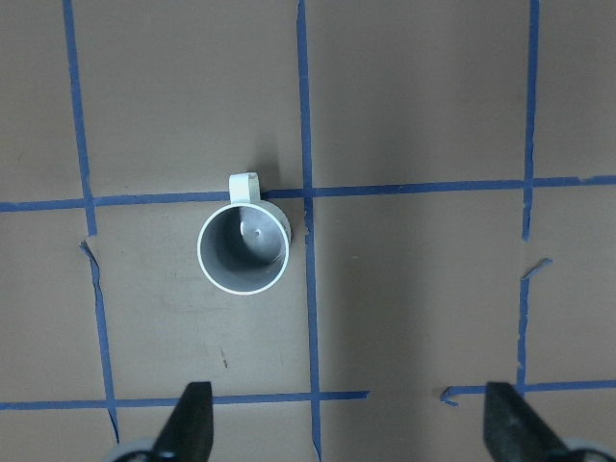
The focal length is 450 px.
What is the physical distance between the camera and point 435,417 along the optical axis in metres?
0.53

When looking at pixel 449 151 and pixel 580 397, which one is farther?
pixel 580 397

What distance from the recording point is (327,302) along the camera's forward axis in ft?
1.66

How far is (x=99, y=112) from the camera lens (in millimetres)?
472

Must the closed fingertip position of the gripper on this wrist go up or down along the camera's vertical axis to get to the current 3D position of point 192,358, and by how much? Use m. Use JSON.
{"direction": "down", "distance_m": 0.088}

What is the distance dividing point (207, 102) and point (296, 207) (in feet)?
0.48

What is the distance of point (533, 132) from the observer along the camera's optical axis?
476mm

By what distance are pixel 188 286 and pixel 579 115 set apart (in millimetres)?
464

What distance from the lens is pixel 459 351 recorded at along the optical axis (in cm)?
51.4

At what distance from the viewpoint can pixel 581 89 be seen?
0.47 metres

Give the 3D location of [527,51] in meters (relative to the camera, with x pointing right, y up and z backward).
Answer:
(0.226, 0.189, -0.463)

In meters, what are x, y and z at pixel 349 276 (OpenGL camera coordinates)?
(0.044, -0.049, -0.501)

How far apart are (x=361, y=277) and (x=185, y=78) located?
0.28 meters

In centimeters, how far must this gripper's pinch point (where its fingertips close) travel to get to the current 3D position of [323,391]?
38.4

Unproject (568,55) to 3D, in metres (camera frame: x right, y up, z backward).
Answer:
(0.269, 0.185, -0.464)

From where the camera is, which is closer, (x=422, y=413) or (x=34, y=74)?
(x=34, y=74)

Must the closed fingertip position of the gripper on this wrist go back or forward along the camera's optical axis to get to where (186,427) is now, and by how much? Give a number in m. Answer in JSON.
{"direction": "back", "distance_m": 0.043}

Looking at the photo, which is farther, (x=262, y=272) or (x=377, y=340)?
(x=377, y=340)

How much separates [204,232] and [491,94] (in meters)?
0.33

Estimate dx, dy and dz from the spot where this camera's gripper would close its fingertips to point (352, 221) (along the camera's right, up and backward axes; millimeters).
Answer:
(34, 70, -331)

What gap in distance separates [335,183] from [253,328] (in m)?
0.19

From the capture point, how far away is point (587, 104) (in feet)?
1.55

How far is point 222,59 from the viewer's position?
1.523 feet

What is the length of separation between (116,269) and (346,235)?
0.852 ft

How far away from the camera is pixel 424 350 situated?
0.51 m
